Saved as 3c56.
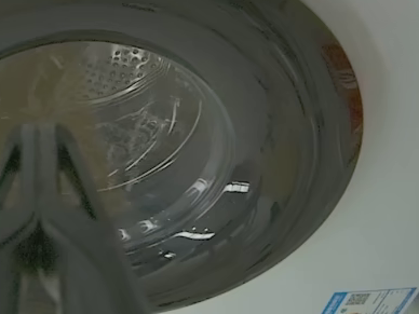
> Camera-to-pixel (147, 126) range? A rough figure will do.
Roughly 579 millimetres
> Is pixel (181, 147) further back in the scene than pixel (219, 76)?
Yep
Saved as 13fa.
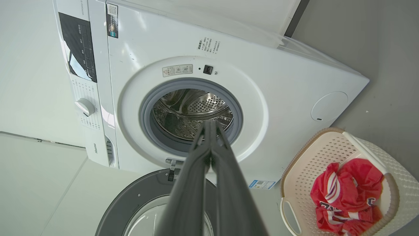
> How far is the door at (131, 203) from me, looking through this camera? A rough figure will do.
Roughly 549 millimetres
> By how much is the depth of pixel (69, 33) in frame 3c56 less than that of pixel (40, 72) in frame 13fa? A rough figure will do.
521 millimetres
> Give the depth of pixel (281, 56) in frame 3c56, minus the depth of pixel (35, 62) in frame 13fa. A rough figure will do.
-429 millimetres
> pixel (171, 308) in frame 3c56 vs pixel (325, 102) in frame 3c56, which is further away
Pixel (171, 308) in frame 3c56
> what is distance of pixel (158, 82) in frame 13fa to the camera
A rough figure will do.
Roughly 447 millimetres
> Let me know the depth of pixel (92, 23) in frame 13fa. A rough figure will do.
Roughly 357 millimetres
